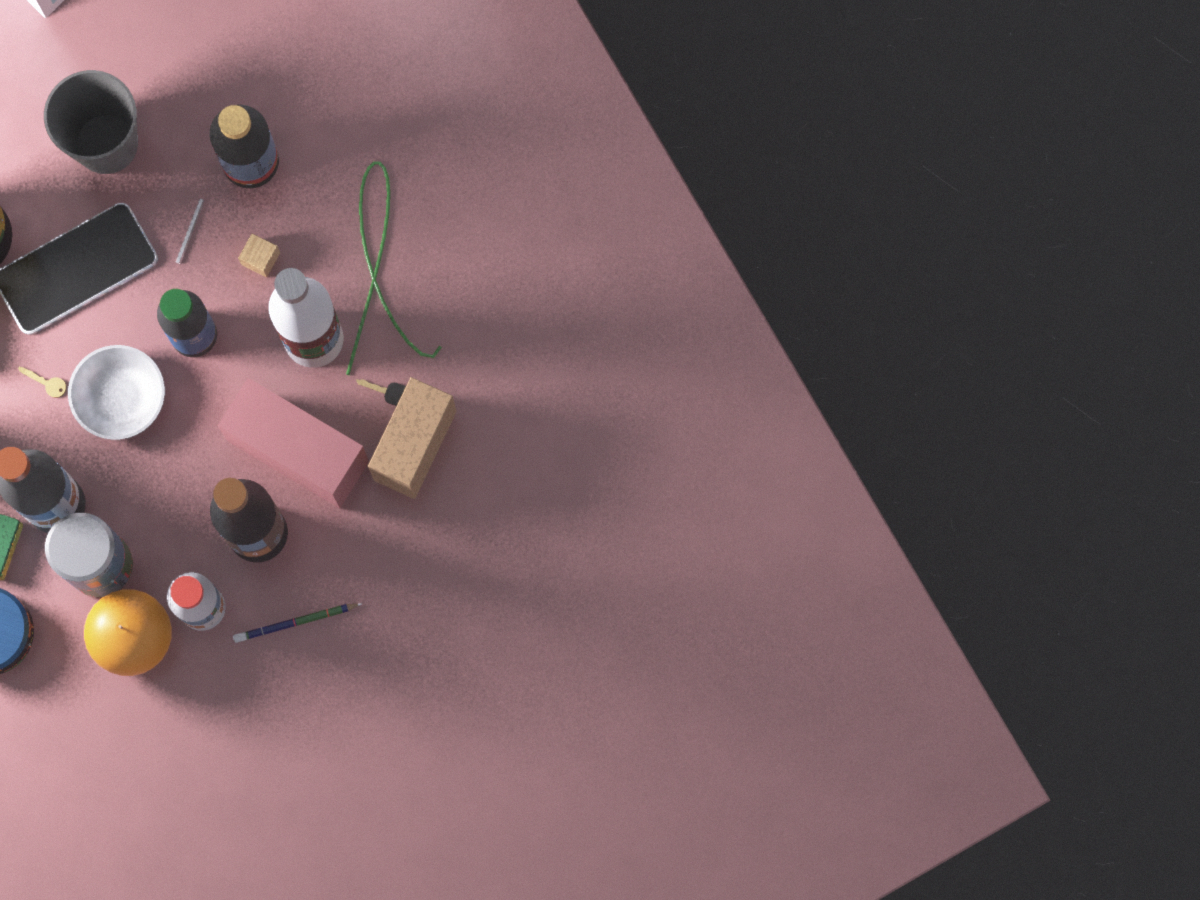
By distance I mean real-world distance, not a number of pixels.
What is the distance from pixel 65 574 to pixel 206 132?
1.633 ft

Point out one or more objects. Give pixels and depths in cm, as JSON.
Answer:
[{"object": "key", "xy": [50, 384], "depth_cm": 293.9}, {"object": "bottle", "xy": [38, 487], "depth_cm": 275.3}]

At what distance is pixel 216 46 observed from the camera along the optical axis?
9.869 ft

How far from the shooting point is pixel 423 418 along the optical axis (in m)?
2.85

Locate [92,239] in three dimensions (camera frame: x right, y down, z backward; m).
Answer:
(-0.511, -0.212, -2.962)

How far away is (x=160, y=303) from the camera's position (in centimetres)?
282.1

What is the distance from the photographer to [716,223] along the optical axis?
12.164 feet

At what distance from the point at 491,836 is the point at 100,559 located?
0.46 m

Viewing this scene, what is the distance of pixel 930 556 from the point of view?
3.63 metres

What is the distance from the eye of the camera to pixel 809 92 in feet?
12.27

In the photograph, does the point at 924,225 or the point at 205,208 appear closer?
the point at 205,208

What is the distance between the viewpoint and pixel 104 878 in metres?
2.85

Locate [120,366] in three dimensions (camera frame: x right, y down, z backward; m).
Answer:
(-0.479, -0.083, -2.940)

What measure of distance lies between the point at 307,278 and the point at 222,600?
33.1 centimetres

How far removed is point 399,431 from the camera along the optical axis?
285.1 centimetres

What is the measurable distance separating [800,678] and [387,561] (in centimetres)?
42.4

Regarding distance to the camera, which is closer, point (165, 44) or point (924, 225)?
point (165, 44)
